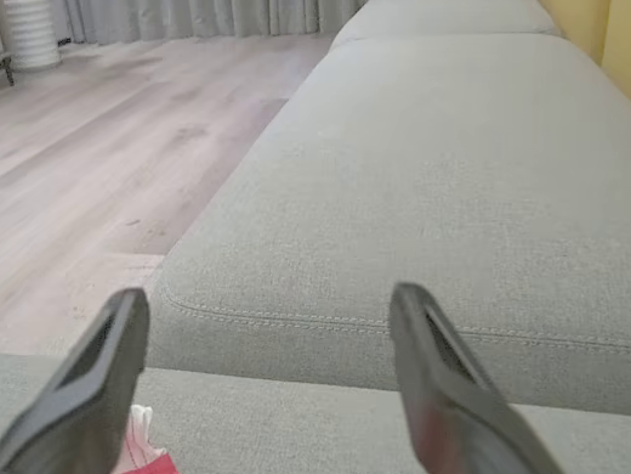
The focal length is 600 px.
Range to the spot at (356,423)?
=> 332 millimeters.
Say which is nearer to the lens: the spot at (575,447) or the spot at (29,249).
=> The spot at (575,447).
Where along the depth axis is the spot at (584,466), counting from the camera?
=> 303 millimeters.
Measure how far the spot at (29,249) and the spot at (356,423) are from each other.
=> 1192 millimeters.
